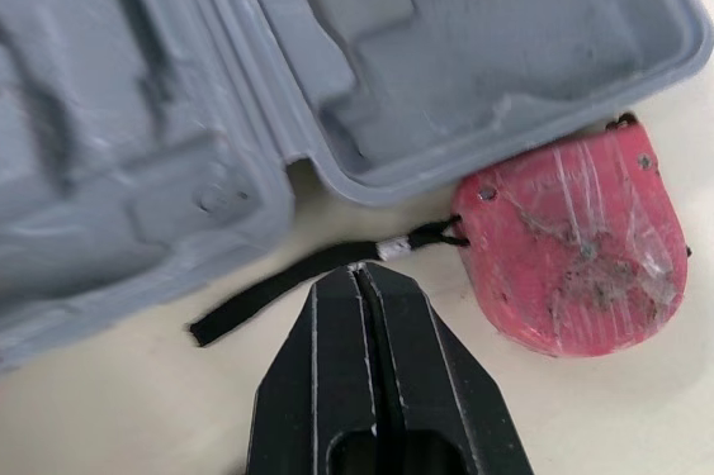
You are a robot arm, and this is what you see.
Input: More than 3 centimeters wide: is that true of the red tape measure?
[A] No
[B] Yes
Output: B
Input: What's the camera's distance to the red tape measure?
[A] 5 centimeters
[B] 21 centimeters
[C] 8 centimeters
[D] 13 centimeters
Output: D
